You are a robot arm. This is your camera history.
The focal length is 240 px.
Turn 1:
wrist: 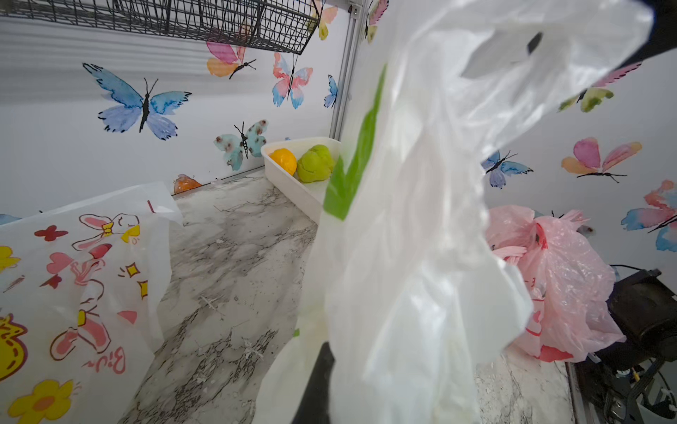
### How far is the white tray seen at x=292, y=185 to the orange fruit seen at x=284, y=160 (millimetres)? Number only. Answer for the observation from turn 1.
91

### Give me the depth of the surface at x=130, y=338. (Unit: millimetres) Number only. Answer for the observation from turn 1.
229

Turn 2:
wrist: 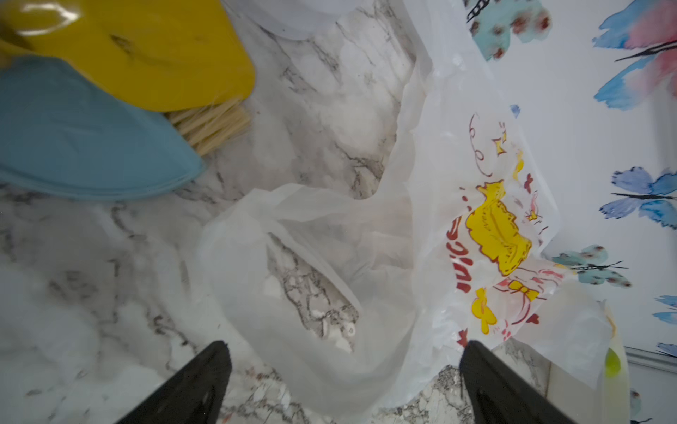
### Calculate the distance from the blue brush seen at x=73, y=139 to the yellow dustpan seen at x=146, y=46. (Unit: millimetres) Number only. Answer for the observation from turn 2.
52

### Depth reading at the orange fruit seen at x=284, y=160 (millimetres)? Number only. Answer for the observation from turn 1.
545

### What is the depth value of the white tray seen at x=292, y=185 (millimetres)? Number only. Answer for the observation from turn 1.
487

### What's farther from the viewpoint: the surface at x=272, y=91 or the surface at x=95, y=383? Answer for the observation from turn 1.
surface at x=272, y=91

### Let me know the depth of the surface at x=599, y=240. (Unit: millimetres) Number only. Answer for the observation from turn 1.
583

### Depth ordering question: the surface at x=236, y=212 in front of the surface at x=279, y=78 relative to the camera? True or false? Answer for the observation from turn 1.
True

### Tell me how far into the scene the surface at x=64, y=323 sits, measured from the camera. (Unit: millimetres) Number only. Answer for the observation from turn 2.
104

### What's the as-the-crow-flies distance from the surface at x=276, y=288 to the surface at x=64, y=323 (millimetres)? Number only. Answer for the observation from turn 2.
95

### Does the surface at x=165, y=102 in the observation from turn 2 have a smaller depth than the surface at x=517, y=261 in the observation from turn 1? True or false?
True

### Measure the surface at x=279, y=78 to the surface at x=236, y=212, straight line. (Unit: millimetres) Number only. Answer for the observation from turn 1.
341

